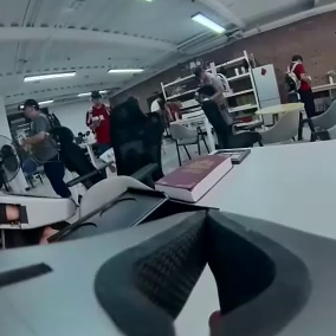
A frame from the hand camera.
[request] Depth reading at the book seen at (199, 175)? [m]
[reply] 0.49 m
[request] is the point at (210, 0) closer than 1 m to the camera
[reply] No
[request] Which one is farther, camera-wise: the point at (234, 9) or the point at (240, 68)?
[reply] The point at (240, 68)
[request] From the point at (142, 81), how far is the book seen at (199, 175)? [m]
[reply] 5.51 m
[request] Along the viewing direction, how far away is the point at (116, 62)? [m]
[reply] 4.43 m
[request] What depth would a depth sensor at the camera report for the point at (45, 58)? [m]
[reply] 3.26 m
[request] Please compare the point at (307, 37) and the point at (142, 81) and say which is nearer to the camera.
[reply] The point at (307, 37)
